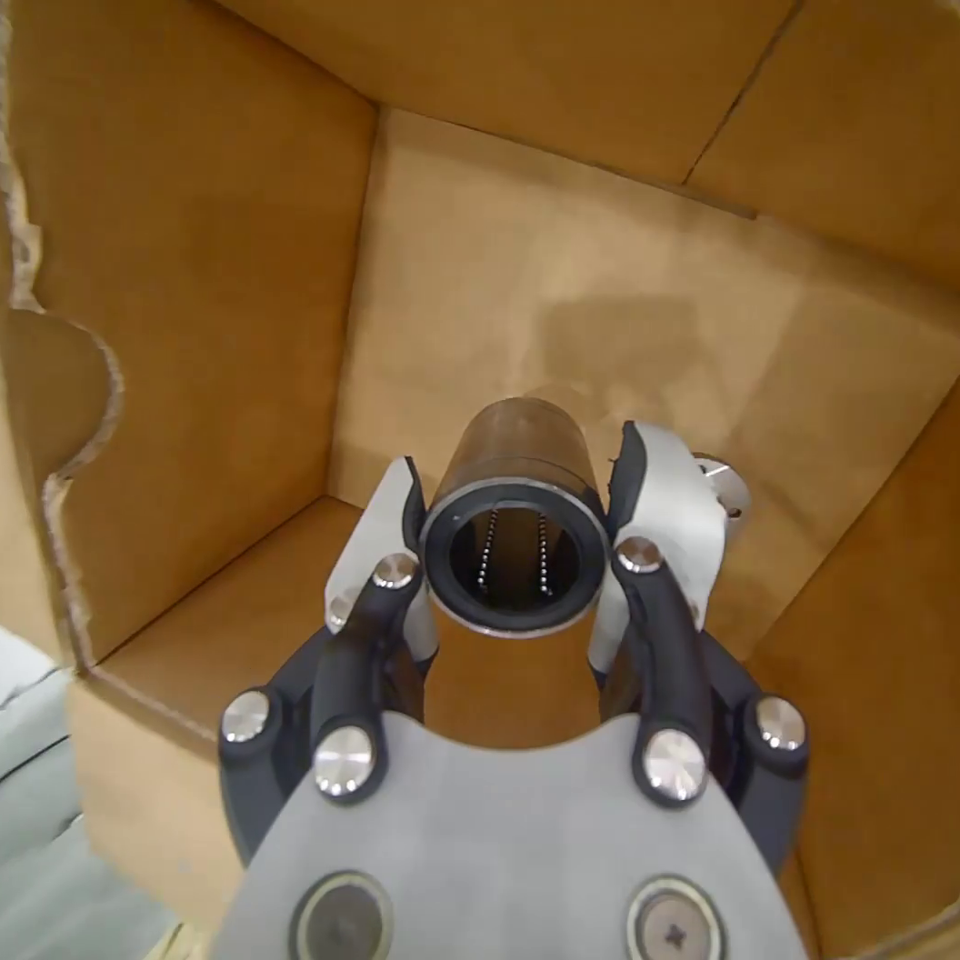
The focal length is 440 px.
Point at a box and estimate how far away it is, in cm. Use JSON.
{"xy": [240, 281], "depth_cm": 15.9}
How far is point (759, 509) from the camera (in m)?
0.226
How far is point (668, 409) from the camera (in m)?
0.217
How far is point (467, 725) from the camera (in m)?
0.182
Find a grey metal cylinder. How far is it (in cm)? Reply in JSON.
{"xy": [515, 525], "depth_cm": 12.0}
